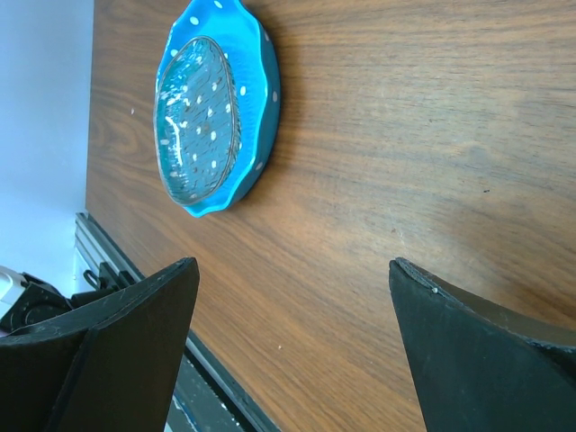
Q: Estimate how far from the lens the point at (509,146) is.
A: Roughly 6.5 inches from the viewpoint.
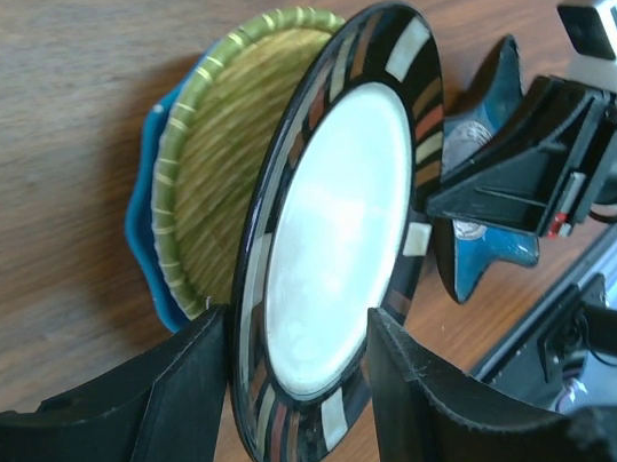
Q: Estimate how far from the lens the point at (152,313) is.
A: Roughly 9.4 inches from the viewpoint.
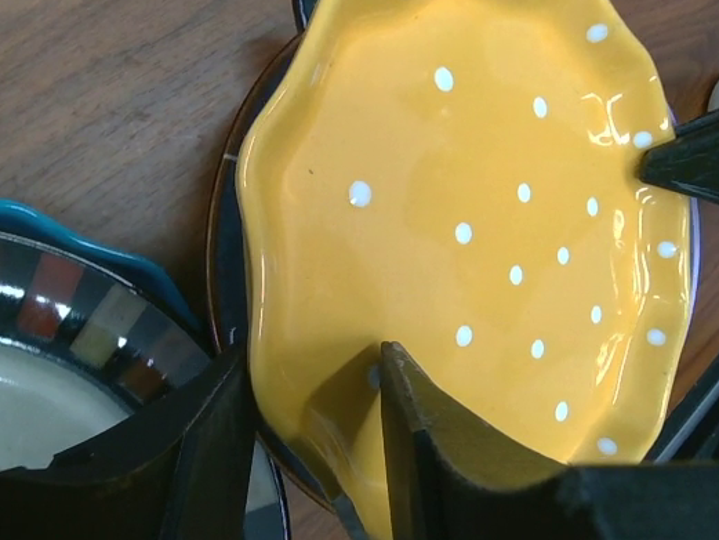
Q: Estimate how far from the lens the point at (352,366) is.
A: Roughly 5.8 inches from the viewpoint.
